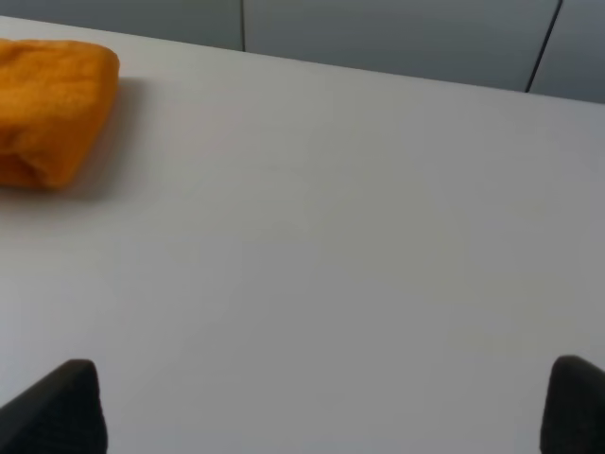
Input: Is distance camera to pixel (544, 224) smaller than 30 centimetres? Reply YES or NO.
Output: NO
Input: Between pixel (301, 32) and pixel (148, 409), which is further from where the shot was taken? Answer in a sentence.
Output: I'd go with pixel (301, 32).
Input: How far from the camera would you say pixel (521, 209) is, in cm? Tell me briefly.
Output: Maybe 50.7 centimetres.
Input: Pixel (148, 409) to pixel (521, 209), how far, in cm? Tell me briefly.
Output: 34.6 centimetres or so.
